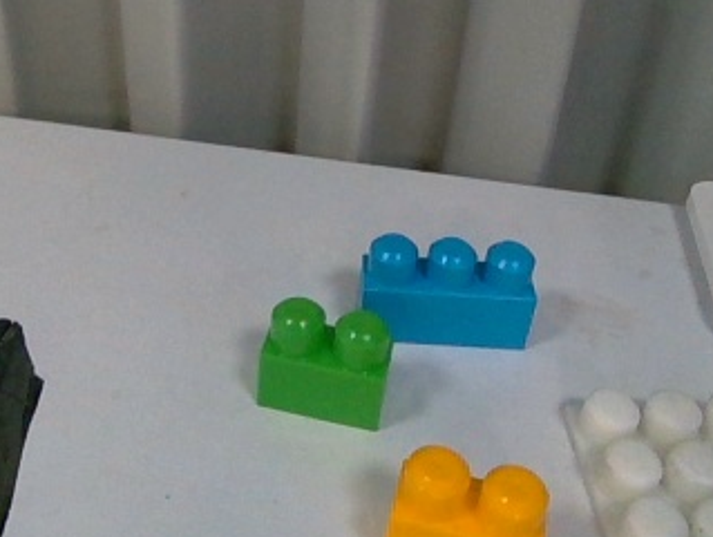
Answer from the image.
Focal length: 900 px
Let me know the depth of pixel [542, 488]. Roughly 0.373 m from the viewpoint.
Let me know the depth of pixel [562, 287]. Roughly 0.576 m from the viewpoint.
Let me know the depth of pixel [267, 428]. Roughly 0.457 m from the viewpoint.
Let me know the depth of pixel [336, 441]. Roughly 0.455 m from the viewpoint.
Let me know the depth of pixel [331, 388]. Roughly 0.448 m from the viewpoint.
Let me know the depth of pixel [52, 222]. Roughly 0.581 m from the viewpoint.
